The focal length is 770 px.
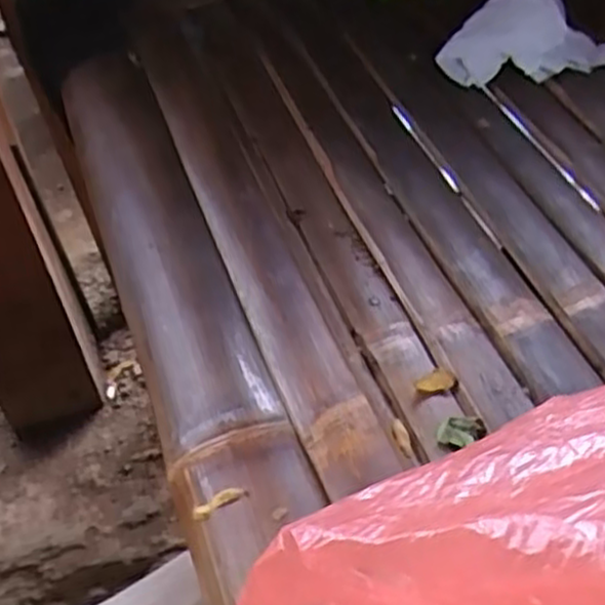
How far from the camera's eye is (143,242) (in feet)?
1.36

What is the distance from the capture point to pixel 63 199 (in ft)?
3.95

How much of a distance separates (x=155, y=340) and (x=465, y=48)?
10.69 inches

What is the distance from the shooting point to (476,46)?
1.595 ft

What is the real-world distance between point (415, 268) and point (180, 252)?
122 mm

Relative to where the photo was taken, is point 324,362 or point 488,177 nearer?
point 324,362

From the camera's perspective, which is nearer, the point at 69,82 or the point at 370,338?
the point at 370,338

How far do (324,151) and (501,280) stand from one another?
13.6cm

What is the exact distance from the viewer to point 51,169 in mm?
1231

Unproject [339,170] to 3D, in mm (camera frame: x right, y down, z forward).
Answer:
(21, -75, 436)

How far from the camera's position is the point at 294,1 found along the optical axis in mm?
563

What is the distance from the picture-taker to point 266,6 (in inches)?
21.92

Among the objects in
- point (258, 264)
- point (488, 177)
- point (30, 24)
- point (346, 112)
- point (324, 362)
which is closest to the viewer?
point (324, 362)

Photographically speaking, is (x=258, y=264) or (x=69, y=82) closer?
(x=258, y=264)

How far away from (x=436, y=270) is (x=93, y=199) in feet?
0.69

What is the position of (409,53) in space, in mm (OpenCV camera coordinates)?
(70, -162, 501)

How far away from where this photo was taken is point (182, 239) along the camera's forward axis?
0.41m

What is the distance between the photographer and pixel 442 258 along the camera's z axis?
0.40 m

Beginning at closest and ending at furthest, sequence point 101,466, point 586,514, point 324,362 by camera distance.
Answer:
1. point 586,514
2. point 324,362
3. point 101,466

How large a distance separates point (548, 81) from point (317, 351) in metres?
0.25

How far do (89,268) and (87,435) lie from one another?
0.24m

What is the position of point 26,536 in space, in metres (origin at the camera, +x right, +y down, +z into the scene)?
(-0.312, 0.264, 0.871)

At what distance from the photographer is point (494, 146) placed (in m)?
0.45
